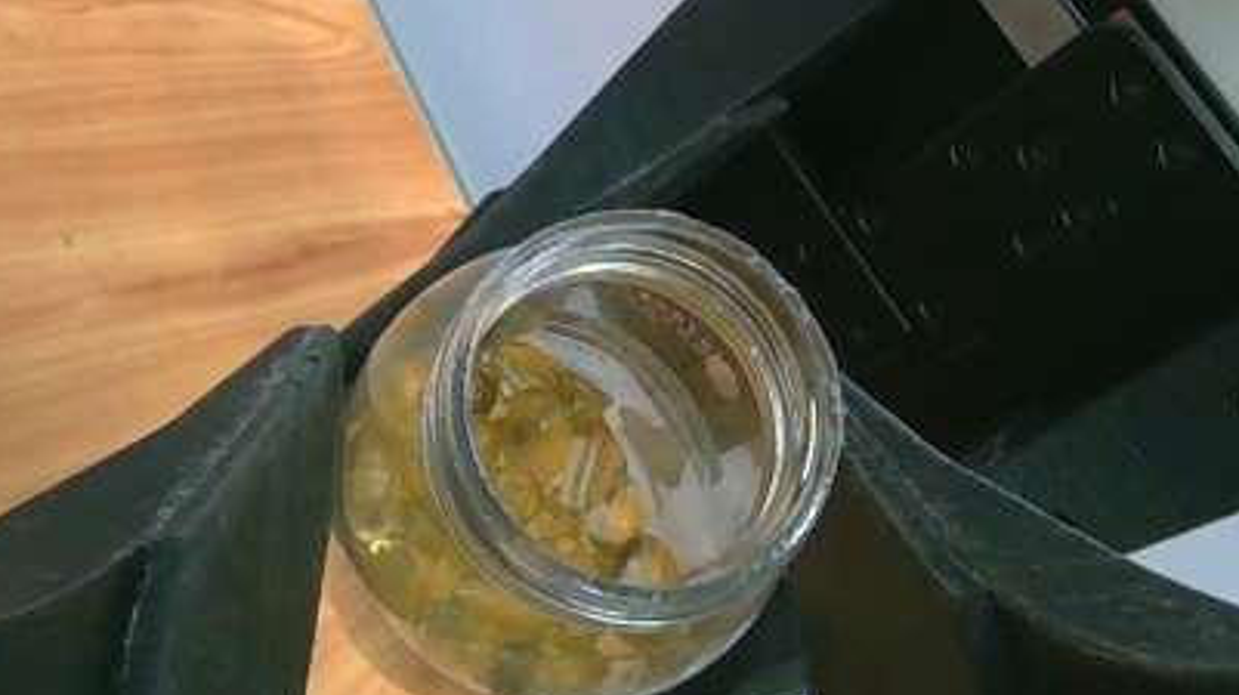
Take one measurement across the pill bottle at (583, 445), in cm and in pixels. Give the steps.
Actual span ≈ 4.4 cm
Endpoints: (500, 254), (685, 678)
Apparent span = √((685 - 500)² + (678 - 254)²) = 463 px
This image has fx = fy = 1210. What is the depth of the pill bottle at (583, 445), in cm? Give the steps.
Distance from the camera = focal length × actual span / apparent span = 1210 × 4.4 / 463 = 11.5 cm
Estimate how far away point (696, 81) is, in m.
0.16
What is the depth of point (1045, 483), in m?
0.15
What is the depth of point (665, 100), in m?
0.16
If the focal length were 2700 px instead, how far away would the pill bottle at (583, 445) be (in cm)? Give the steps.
Distance from the camera = focal length × actual span / apparent span = 2700 × 4.4 / 463 = 25.7 cm
